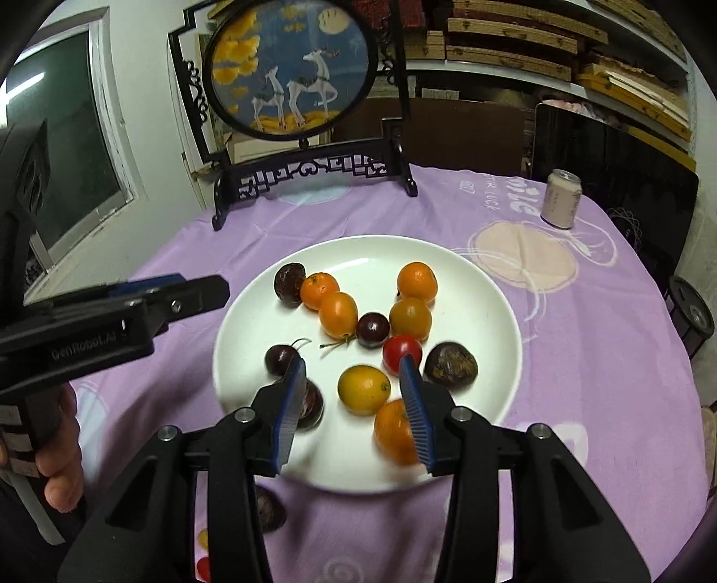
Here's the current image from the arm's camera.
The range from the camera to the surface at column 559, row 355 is 20.0 cm.
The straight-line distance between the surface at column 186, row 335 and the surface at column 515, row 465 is 31.4 cm.
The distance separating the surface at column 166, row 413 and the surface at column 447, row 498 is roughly 24.5 cm.
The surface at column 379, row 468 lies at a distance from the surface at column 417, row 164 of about 115.2 cm.
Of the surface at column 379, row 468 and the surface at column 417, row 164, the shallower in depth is the surface at column 379, row 468.
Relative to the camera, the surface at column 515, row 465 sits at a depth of 6.2 cm.
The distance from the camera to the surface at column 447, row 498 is 13.9 cm.
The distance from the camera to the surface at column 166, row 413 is 19.4 cm.
